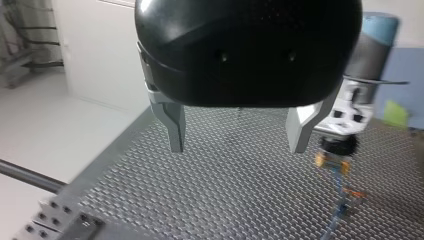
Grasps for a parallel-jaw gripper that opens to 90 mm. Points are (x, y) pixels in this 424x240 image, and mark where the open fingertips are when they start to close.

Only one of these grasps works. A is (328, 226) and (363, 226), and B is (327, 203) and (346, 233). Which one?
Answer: B

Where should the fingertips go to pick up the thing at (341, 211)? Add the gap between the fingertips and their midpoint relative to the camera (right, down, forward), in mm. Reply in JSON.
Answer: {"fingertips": [[335, 208], [346, 227]], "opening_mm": 39, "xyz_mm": [221, 156, 538]}

